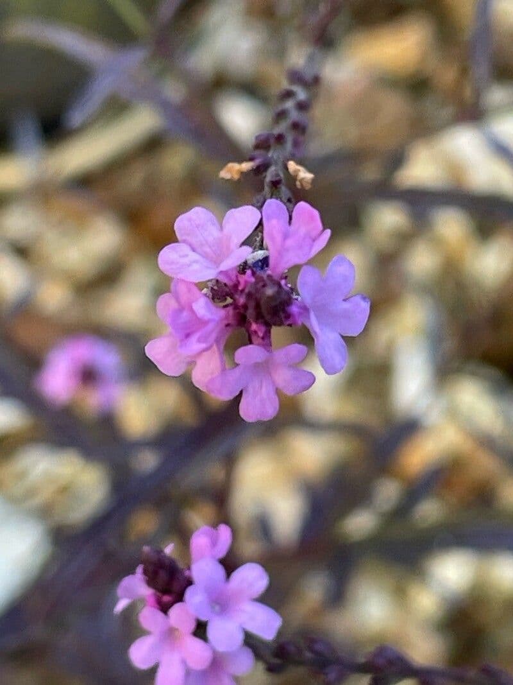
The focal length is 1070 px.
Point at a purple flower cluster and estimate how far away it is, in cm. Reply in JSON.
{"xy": [252, 304], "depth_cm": 7.6}
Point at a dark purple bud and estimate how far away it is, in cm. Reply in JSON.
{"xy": [163, 572], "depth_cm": 8.3}
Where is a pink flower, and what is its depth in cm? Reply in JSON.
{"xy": [331, 309], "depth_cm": 7.4}
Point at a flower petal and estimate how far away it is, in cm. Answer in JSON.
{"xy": [185, 264], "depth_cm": 7.3}
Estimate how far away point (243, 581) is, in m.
0.08
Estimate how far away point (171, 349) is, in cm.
7.7
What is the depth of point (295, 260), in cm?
7.2
